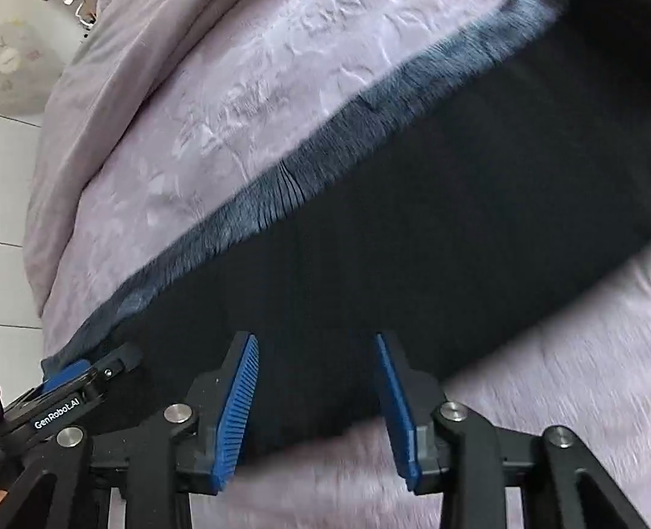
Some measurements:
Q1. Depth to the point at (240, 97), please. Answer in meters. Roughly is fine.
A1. 0.25 meters.

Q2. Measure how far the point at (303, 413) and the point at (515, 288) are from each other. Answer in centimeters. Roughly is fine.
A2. 12 centimeters.

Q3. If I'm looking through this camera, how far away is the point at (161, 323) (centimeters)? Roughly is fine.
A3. 26 centimeters.

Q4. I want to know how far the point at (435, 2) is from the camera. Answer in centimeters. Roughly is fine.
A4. 17 centimeters.

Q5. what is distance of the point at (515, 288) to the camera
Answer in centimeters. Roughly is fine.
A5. 14 centimeters.

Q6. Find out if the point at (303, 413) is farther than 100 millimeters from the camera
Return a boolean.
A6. True

